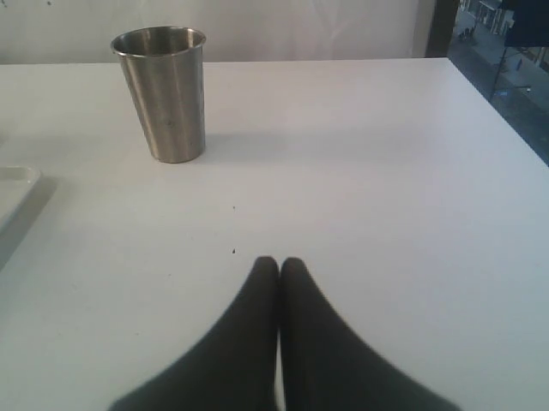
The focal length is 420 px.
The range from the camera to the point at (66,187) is 0.431 m.
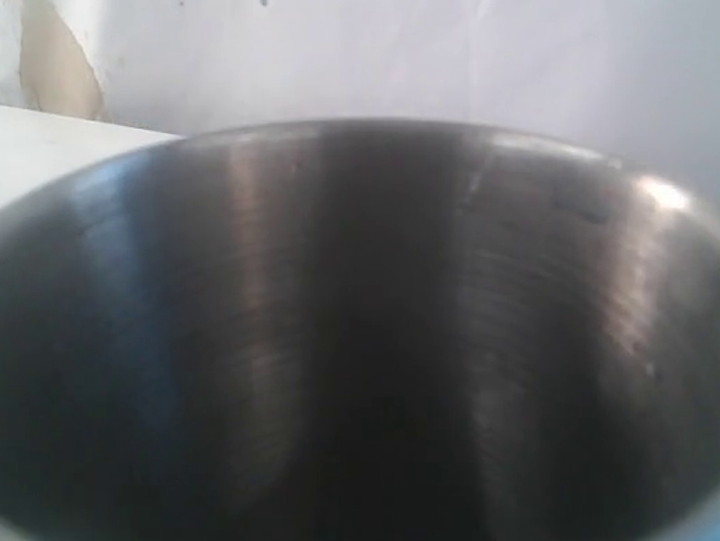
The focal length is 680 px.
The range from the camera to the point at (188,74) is 0.560 m.
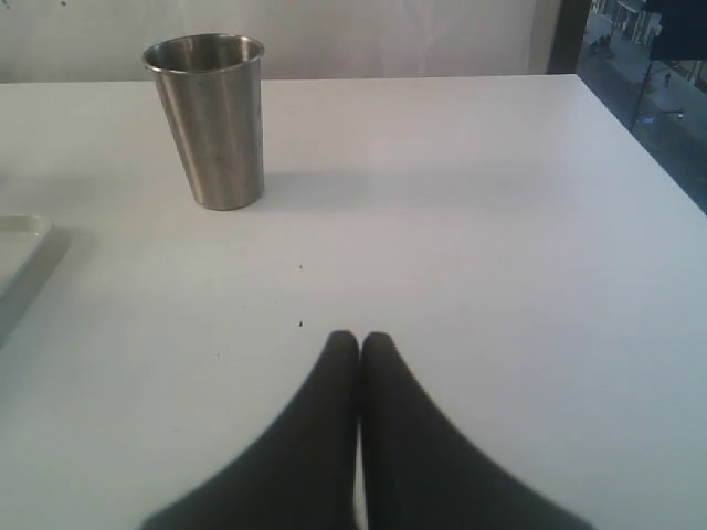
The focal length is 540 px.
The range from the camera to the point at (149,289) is 0.379 m.
